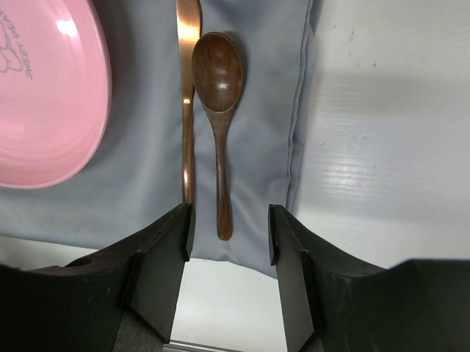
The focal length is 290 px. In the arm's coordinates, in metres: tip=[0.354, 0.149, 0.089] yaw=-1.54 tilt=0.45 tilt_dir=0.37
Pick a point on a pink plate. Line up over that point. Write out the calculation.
Pink plate: pixel (54, 61)
Where the gripper would land: (249, 159)
Offset right in the image ~ -0.135 m
Offset up in the image ~ 0.066 m
Image right, in the arm's axes = (cos(yaw), sin(yaw)) = (cos(-1.54), sin(-1.54)) = (0.031, -1.000)
Image up, in the arm's axes = (-sin(yaw), cos(yaw)) = (1.000, 0.031)
Move = offset right * image right + offset up * image up = -0.135 * (0.031, -1.000) + 0.066 * (1.000, 0.031) = (0.062, 0.137) m
New position = tip + move = (0.354, 0.149) + (0.062, 0.137) = (0.416, 0.286) m
Distance to move = sqrt(0.062**2 + 0.137**2) = 0.150 m
Lined up already (within 0.02 m)? 0.150 >= 0.02, so no
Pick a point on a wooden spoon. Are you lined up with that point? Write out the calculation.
Wooden spoon: pixel (217, 71)
Where the gripper would land: (249, 159)
Offset right in the image ~ -0.018 m
Offset up in the image ~ 0.063 m
Image right, in the arm's axes = (cos(yaw), sin(yaw)) = (cos(-1.54), sin(-1.54)) = (0.031, -1.000)
Image up, in the arm's axes = (-sin(yaw), cos(yaw)) = (1.000, 0.031)
Move = offset right * image right + offset up * image up = -0.018 * (0.031, -1.000) + 0.063 * (1.000, 0.031) = (0.062, 0.020) m
New position = tip + move = (0.354, 0.149) + (0.062, 0.020) = (0.416, 0.169) m
Distance to move = sqrt(0.062**2 + 0.020**2) = 0.065 m
Lined up (within 0.02 m)? 0.065 >= 0.02, so no
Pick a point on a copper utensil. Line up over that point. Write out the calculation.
Copper utensil: pixel (186, 22)
Where the gripper would land: (249, 159)
Offset right in the image ~ -0.039 m
Offset up in the image ~ 0.090 m
Image right, in the arm's axes = (cos(yaw), sin(yaw)) = (cos(-1.54), sin(-1.54)) = (0.031, -1.000)
Image up, in the arm's axes = (-sin(yaw), cos(yaw)) = (1.000, 0.031)
Move = offset right * image right + offset up * image up = -0.039 * (0.031, -1.000) + 0.090 * (1.000, 0.031) = (0.089, 0.042) m
New position = tip + move = (0.354, 0.149) + (0.089, 0.042) = (0.443, 0.191) m
Distance to move = sqrt(0.089**2 + 0.042**2) = 0.098 m
Lined up already (within 0.02 m)? 0.098 >= 0.02, so no
